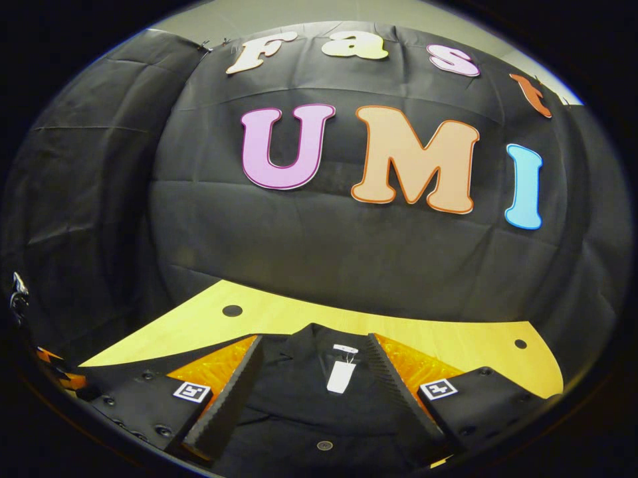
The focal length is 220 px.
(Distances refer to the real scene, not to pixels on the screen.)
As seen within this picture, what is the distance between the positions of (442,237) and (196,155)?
0.819 m

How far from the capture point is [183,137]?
0.603 metres

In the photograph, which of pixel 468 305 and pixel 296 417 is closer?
pixel 296 417

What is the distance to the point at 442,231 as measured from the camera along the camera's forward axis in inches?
20.98

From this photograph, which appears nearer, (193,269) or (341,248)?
(341,248)

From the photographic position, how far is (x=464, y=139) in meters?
0.452

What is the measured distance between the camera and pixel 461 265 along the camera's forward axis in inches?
21.03

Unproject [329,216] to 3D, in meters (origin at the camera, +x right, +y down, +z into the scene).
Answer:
(0.031, -0.070, 0.595)

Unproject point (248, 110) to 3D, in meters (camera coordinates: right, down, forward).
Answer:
(-0.216, -0.479, 0.568)

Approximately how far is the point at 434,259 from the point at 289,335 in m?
0.445

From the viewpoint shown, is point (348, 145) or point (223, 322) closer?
point (223, 322)

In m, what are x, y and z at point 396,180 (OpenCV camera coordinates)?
(0.202, -0.179, 0.533)

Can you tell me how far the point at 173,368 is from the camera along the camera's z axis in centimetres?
25.7

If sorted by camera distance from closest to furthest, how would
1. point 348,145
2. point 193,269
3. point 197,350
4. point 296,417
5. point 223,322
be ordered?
point 296,417
point 197,350
point 223,322
point 348,145
point 193,269

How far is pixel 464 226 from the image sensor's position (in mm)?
513

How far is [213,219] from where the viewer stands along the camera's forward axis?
67.5 centimetres

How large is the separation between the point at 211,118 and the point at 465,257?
3.085ft

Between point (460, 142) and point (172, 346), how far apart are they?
0.895 meters

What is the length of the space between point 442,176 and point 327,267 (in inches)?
17.39

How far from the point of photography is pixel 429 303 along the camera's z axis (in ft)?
1.894

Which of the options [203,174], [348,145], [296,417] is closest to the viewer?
[296,417]

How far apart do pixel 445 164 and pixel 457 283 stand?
38.4 cm

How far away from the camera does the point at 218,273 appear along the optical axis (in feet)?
2.363
